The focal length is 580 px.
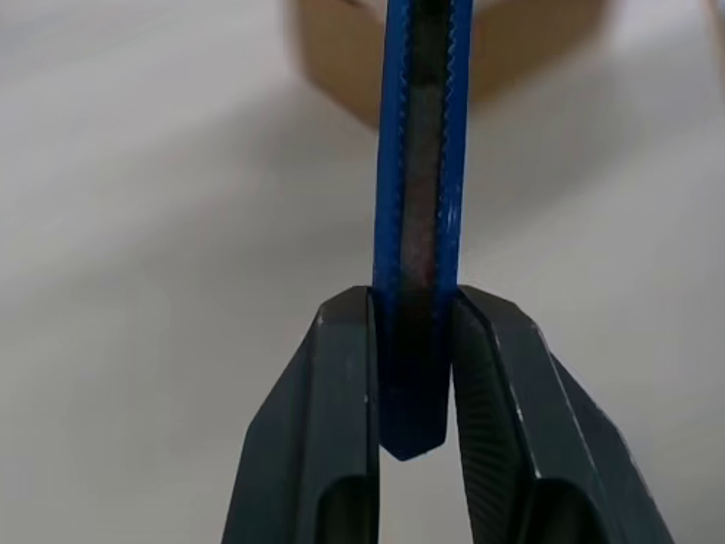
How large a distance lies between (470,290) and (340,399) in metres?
0.03

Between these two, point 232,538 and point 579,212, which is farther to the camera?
point 579,212

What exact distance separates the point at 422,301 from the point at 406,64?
3.9cm

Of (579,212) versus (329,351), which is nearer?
(329,351)

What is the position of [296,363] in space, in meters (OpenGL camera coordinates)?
(-0.008, -0.012, -0.074)

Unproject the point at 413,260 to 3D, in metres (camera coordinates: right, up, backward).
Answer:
(0.008, 0.002, -0.091)

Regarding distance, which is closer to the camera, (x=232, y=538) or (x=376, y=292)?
(x=232, y=538)

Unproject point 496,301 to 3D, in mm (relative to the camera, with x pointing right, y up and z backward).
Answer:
(20, -4, -85)

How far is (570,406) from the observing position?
0.215 feet

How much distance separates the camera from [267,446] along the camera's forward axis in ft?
0.21

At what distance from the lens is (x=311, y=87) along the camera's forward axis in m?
0.28

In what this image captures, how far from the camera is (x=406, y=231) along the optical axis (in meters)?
0.09

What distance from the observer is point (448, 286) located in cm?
9.1

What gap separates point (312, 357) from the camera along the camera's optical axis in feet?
0.24

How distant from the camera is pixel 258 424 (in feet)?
0.22

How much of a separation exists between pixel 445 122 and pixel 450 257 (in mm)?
22

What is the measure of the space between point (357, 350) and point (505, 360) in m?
0.02

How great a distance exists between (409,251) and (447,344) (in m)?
0.02

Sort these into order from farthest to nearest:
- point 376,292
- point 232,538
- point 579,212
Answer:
1. point 579,212
2. point 376,292
3. point 232,538

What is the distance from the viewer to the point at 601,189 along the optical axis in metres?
0.22

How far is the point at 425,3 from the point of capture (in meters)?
0.09

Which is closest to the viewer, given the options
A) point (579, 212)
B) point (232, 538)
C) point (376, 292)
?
point (232, 538)

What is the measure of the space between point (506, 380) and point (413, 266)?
0.03m
